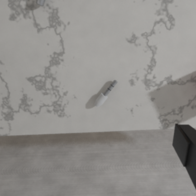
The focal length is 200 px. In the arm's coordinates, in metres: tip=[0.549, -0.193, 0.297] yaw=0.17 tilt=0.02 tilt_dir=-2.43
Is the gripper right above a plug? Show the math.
Plug: at (104, 95)
Where the gripper would land: (97, 56)
Error right in the image ~ 0.010 m
Error up in the image ~ -0.060 m
Image right, in the arm's axes = (cos(yaw), sin(yaw)) = (cos(0.17), sin(0.17)) = (0.986, 0.169)
Image up, in the arm's axes = (-sin(yaw), cos(yaw)) = (-0.169, 0.986)
Move = error right * image right + error up * image up = 0.010 * (0.986, 0.169) + (-0.060) * (-0.169, 0.986) = (0.020, -0.057) m
Goal = tip + move = (0.549, -0.193) + (0.020, -0.057) = (0.569, -0.250) m
Length of the move = sqrt(0.020**2 + (-0.057)**2) = 0.060 m
Lined up (within 0.02 m)? 0.060 >= 0.02, so no
